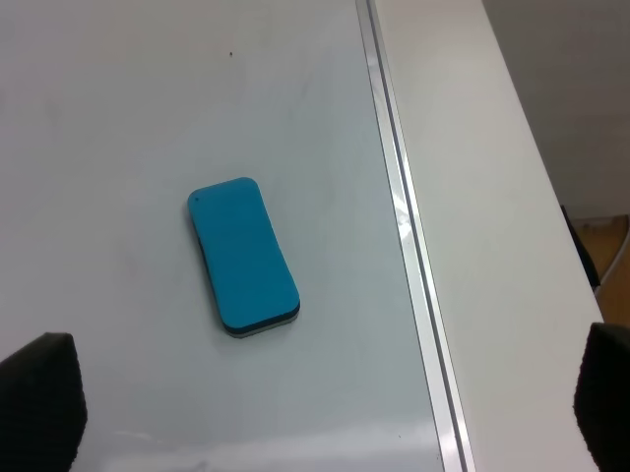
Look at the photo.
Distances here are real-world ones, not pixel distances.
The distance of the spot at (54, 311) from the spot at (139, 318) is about 6 centimetres.
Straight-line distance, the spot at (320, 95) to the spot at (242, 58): 9 centimetres.
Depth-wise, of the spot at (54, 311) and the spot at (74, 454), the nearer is the spot at (74, 454).
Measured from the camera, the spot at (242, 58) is 58 centimetres away.
